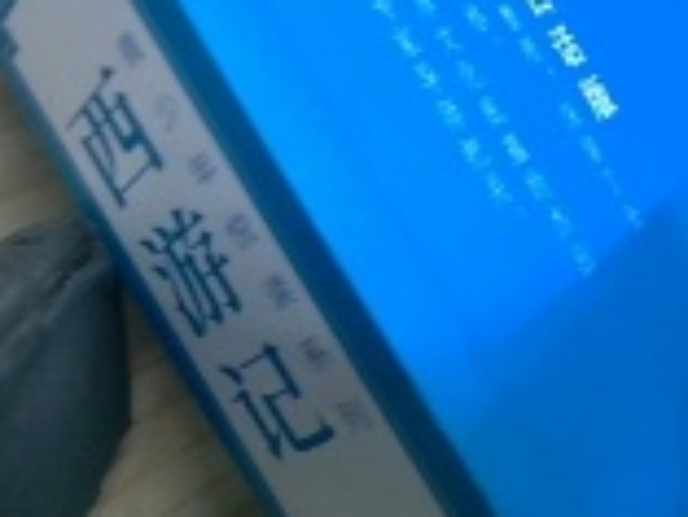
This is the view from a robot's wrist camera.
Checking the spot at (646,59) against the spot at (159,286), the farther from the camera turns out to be the spot at (646,59).
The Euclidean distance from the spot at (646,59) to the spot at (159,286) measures 2.8 inches.
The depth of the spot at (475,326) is 3.4 inches.
